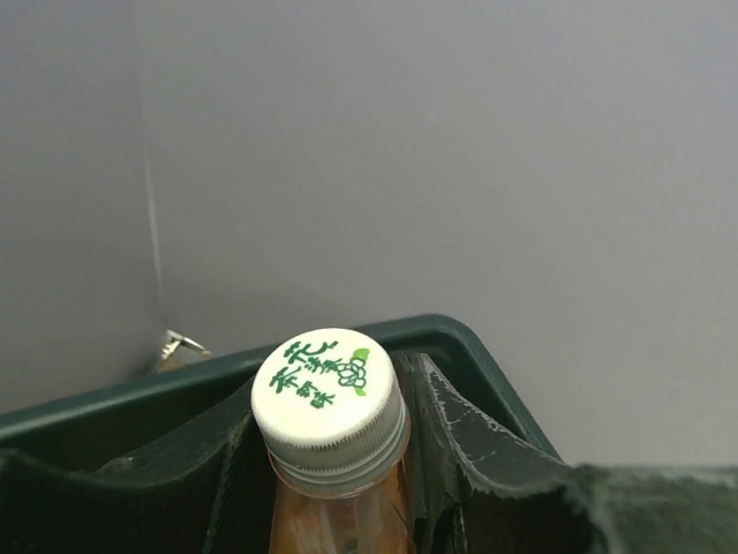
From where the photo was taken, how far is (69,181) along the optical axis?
1.283 feet

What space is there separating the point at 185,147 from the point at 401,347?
0.299 meters

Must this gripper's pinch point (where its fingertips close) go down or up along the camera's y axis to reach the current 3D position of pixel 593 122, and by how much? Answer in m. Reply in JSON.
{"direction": "up", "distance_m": 0.122}

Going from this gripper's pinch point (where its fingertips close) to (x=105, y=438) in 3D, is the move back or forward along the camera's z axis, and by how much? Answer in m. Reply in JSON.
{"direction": "forward", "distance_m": 0.056}

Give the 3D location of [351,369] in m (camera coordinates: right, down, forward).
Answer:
(-0.004, 0.019, 0.101)

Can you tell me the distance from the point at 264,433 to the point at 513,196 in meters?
0.304

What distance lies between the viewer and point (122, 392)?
0.654 feet

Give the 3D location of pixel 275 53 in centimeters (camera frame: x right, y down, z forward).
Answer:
(-6.7, -15.8, 35.3)

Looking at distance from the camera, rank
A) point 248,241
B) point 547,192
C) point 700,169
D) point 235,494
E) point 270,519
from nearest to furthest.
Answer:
point 235,494, point 270,519, point 700,169, point 547,192, point 248,241

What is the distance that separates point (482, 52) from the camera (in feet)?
0.995

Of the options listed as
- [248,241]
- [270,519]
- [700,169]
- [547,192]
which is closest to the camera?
[270,519]

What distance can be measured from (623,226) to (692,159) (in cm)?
6.0

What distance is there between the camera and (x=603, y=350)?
1.359 feet

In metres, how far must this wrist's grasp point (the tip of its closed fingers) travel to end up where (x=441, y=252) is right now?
0.275

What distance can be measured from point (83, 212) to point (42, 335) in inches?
4.48

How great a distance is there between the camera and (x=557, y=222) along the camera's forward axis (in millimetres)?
357

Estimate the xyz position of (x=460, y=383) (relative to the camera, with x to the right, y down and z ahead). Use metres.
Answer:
(0.048, 0.056, 0.257)

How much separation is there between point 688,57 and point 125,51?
1.274 ft

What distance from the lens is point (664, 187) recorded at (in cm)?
31.5

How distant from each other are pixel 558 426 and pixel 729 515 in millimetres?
514

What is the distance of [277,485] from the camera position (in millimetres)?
115

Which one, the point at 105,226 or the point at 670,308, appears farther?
the point at 105,226

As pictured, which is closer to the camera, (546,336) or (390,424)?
(390,424)

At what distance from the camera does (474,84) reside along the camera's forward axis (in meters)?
0.318

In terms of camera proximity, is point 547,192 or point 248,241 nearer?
point 547,192

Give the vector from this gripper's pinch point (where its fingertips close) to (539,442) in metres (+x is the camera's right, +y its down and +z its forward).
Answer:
(0.082, 0.049, 0.073)

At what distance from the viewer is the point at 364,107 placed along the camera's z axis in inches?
14.01
